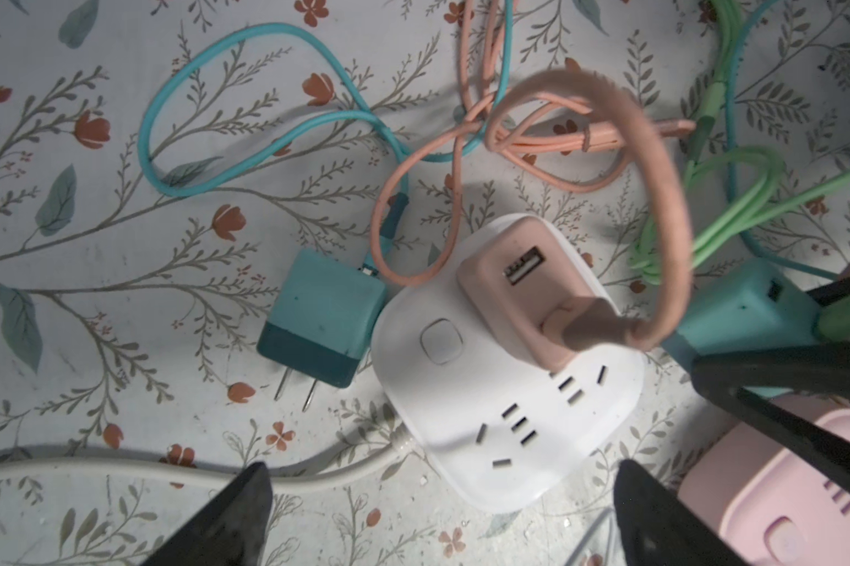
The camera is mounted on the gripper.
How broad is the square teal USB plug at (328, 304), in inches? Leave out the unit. 1.6
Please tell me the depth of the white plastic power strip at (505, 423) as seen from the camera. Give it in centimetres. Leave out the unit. 15.0
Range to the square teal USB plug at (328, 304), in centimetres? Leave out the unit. 15.2
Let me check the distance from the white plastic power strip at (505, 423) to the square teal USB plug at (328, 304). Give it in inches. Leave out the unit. 3.3
